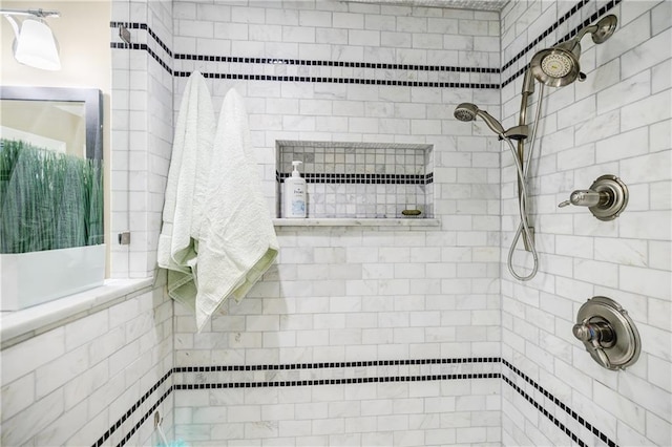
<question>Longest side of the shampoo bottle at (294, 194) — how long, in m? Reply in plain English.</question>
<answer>Best guess, 0.2m.</answer>
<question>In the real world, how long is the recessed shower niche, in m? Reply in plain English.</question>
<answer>around 0.7m</answer>
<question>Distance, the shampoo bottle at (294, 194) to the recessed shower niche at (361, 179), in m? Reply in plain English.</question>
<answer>Looks like 0.3m.</answer>
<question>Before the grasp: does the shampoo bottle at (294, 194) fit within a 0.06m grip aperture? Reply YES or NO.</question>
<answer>NO</answer>
